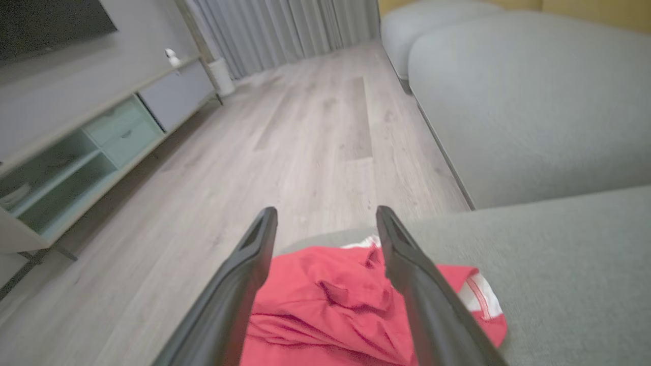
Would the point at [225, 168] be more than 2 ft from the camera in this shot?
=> yes
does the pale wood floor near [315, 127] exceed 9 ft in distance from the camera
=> no
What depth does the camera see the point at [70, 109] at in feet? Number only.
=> 5.1
